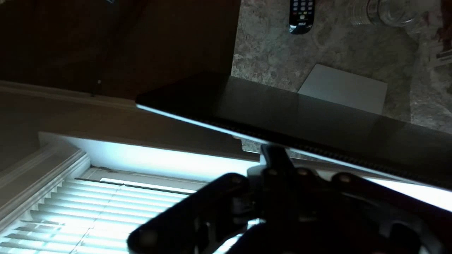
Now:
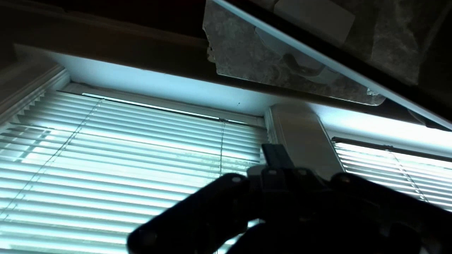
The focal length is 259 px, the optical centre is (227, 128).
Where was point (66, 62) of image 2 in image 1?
[87, 146]
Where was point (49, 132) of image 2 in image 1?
[61, 229]
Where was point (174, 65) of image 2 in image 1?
[196, 142]
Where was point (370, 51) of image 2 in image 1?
[408, 118]
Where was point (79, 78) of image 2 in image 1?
[100, 162]
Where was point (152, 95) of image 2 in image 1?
[173, 175]
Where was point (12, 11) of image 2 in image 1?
[43, 100]
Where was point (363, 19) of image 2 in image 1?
[396, 87]
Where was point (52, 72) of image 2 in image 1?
[73, 158]
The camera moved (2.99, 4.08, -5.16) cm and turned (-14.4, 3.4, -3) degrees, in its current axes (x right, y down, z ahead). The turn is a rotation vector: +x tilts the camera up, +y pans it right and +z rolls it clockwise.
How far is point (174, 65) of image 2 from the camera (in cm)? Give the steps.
Same point in image 1: (196, 142)
Lens distortion: small
Without the rotation = (196, 142) rotated by (14.4, -3.4, 3) degrees = (180, 74)
Disparity in y = 74 - 65 = 9 px, too small to triangulate
Depth ~ 83.6 cm
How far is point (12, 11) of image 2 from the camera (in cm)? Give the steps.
Same point in image 1: (43, 100)
Lens distortion: small
Without the rotation = (43, 100) rotated by (14.4, -3.4, 3) degrees = (9, 16)
Disparity in y = 16 - 11 = 5 px, too small to triangulate
Depth ~ 102.5 cm
